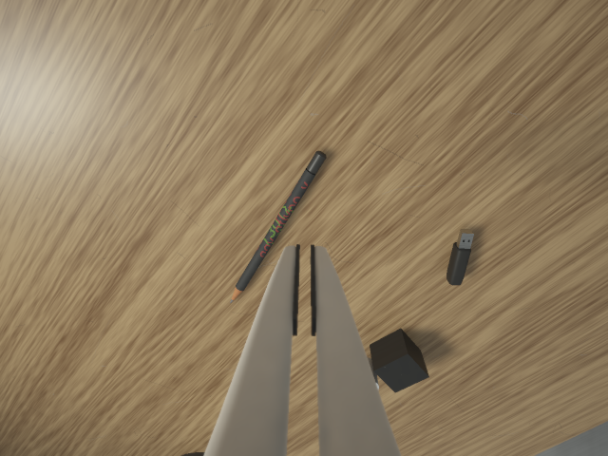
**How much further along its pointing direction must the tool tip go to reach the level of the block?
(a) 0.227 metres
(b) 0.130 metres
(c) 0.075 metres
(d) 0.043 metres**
(c) 0.075 metres

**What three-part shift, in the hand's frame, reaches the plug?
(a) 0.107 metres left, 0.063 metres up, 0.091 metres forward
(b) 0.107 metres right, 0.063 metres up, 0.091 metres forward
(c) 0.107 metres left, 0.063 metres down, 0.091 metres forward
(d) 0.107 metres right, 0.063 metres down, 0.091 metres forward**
(d) 0.107 metres right, 0.063 metres down, 0.091 metres forward

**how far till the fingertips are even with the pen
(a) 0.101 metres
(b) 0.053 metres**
(a) 0.101 metres

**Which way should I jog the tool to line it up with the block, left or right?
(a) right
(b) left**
(a) right

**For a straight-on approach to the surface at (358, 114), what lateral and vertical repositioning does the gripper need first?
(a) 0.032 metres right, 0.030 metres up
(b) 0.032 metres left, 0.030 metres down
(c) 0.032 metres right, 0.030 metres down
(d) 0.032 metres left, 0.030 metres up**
(a) 0.032 metres right, 0.030 metres up

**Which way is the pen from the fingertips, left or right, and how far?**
0.017 metres left

